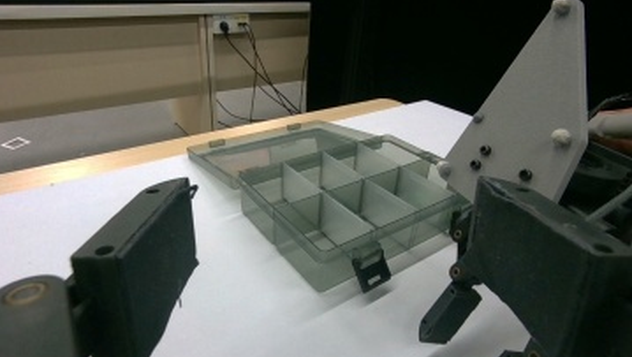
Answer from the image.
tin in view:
No
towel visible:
No
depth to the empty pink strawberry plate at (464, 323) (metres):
Not in view
the spot at pixel (233, 27)/the box at (326, 217) farther from lens:
spot at pixel (233, 27)
straight-line distance the spot at pixel (256, 27) to the spot at pixel (111, 317) (metres):
1.544
